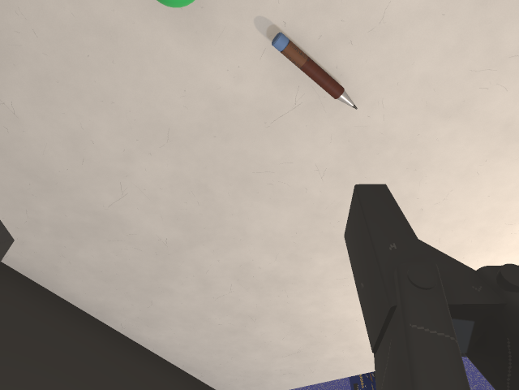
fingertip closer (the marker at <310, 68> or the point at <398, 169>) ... marker at <310, 68>
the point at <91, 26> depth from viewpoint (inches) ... 12
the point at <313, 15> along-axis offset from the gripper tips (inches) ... 10
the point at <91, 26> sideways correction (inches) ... left by 5
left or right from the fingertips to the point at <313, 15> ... right
